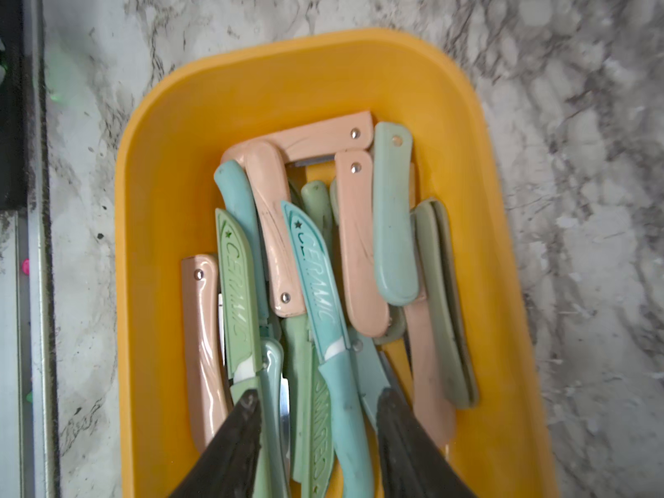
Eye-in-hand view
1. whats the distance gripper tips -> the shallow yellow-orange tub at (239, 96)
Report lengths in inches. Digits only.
6
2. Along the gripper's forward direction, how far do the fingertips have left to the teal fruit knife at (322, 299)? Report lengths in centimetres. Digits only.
6
